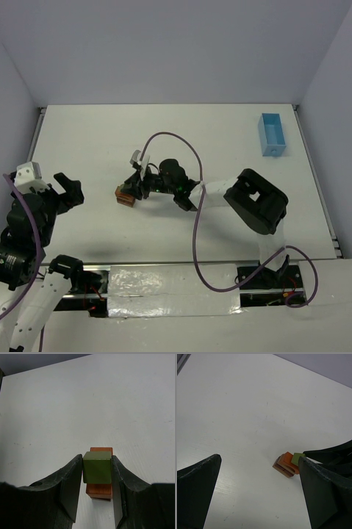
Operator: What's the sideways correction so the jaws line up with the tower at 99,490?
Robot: 0.3 cm right
